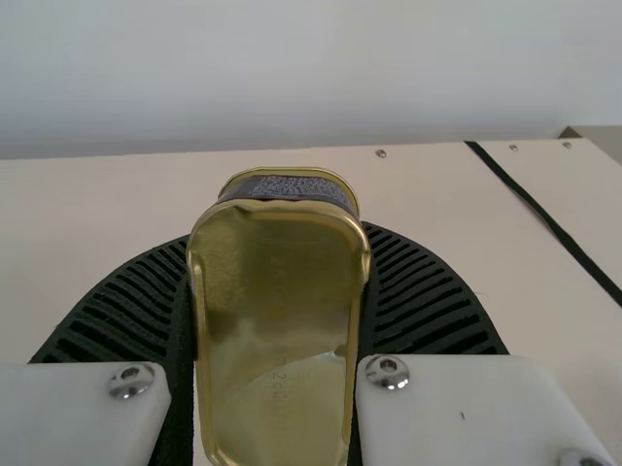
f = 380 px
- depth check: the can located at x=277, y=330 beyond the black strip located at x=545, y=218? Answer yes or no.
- no
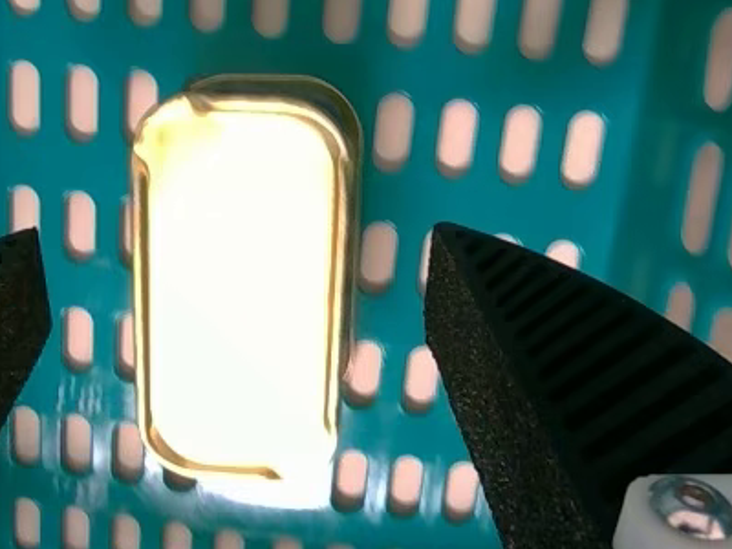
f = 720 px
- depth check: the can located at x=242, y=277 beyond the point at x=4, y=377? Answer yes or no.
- yes
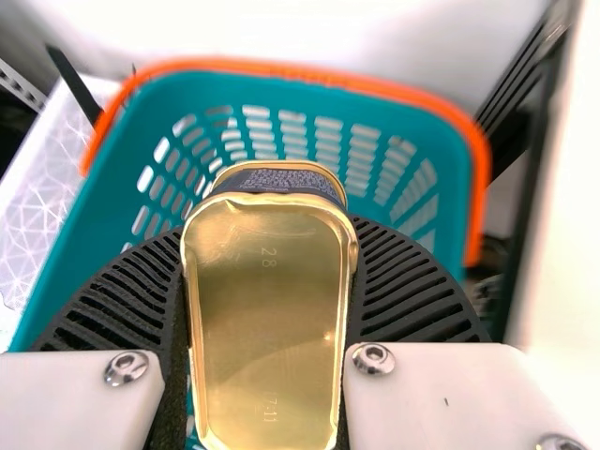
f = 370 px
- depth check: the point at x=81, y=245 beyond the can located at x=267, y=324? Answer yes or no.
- yes
